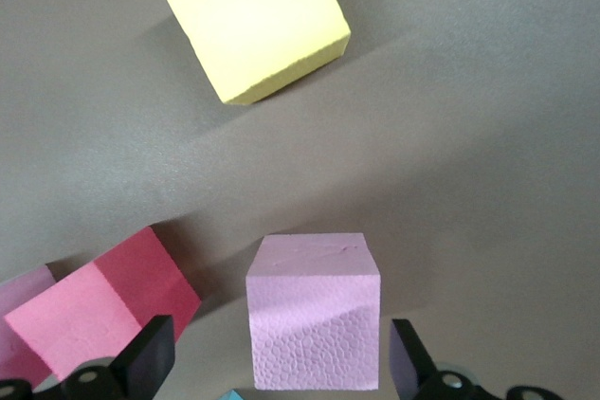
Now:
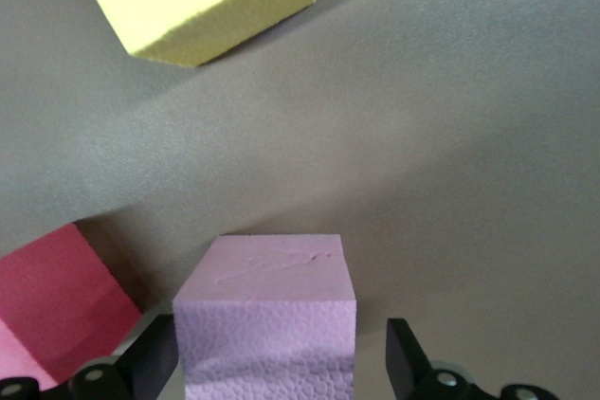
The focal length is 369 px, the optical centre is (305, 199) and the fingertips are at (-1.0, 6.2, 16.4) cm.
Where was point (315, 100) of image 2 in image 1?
[342, 128]
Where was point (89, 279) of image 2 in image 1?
[164, 271]
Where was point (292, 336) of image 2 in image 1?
[333, 302]
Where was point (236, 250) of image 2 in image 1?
[283, 245]
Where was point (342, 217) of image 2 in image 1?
[364, 219]
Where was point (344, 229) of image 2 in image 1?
[366, 229]
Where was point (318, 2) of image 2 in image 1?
[344, 55]
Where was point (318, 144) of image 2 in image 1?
[345, 161]
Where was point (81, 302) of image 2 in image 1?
[161, 288]
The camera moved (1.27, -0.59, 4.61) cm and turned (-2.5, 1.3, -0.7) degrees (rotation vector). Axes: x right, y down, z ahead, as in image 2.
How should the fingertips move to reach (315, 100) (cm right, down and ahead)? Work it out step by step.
In image 1: (342, 128)
Lens distortion: small
With the camera's turn undone = (342, 128) rotated by (2.5, -1.3, 0.7) degrees = (335, 112)
Parallax in x = 335 - 315 = 20 px
Pixels from centre = 335 - 305 = 30 px
Depth = (focal length · move right - pixels from centre · move ahead) / parallax = (369 · 1.27 - 30 · 4.61) / 20 = (468.63 - 138.3) / 20 = 330.33 / 20 = 16.5 cm
Right of the camera = (x - centre x) · depth / focal length = (315 - 305) · 16.5 / 369 = 0.4 cm
Down from the camera = (y - centre y) · depth / focal length = (100 - 199) · 16.5 / 369 = -4.4 cm
Offset = (right, down, depth) - fingertips = (0.4, -4.4, 16.5) - (-1.0, 6.2, 16.4) = (1.4, -10.6, 0.1) cm
Would the fingertips close on that exact spot? no
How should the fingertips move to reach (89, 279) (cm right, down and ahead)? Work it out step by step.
In image 1: (164, 271)
Lens distortion: small
With the camera's turn undone = (164, 271) rotated by (2.5, -1.3, 0.7) degrees = (155, 253)
Parallax in x = 155 - 89 = 66 px
Pixels from centre = 155 - 305 = -150 px
Depth = (focal length · move right - pixels from centre · move ahead) / parallax = (369 · 1.27 - (-150) · 4.61) / 66 = (468.63 - (-691.5)) / 66 = 1160.13 / 66 = 17.6 cm
Right of the camera = (x - centre x) · depth / focal length = (89 - 305) · 17.6 / 369 = -10.3 cm
Down from the camera = (y - centre y) · depth / focal length = (279 - 199) · 17.6 / 369 = 3.8 cm
Offset = (right, down, depth) - fingertips = (-10.3, 3.8, 17.6) - (-1.0, 6.2, 16.4) = (-9.3, -2.4, 1.2) cm
Would the fingertips close on that exact spot? no
